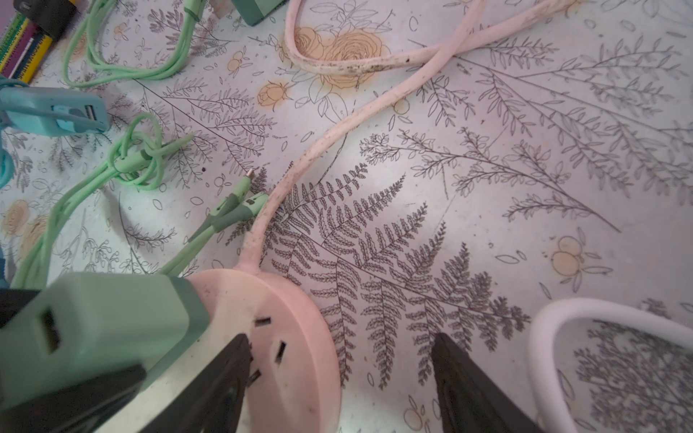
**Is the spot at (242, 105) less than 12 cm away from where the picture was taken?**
no

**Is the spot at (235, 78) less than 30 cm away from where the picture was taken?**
yes

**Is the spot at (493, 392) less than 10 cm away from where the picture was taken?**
yes

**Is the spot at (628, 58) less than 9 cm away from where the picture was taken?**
no

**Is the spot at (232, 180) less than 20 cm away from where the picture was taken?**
yes

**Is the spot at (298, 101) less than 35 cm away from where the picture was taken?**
yes

